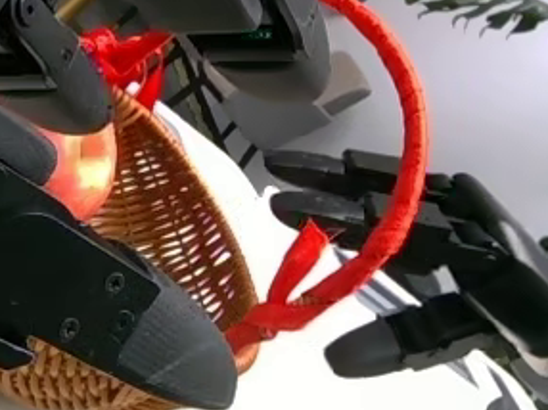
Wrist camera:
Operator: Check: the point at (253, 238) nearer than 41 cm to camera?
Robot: No.
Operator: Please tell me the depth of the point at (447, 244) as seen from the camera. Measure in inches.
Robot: Roughly 14.3 in.
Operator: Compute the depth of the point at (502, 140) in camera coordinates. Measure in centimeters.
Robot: Roughly 302.4 cm.
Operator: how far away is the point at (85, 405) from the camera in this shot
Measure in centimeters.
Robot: Roughly 34.0 cm.
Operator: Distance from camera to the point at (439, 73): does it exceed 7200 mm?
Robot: No.
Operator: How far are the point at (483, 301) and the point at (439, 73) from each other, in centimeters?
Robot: Roughly 305.0 cm.
